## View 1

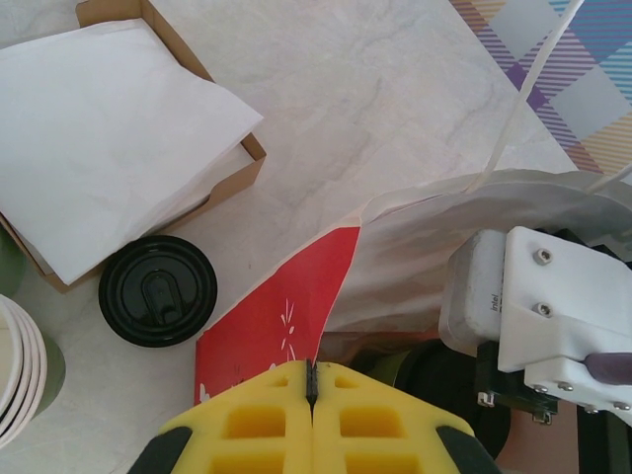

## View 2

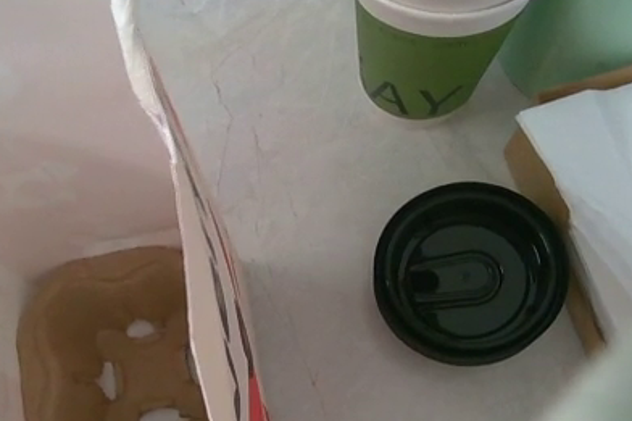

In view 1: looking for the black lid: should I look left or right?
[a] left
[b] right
[a] left

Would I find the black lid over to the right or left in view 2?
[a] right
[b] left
[a] right

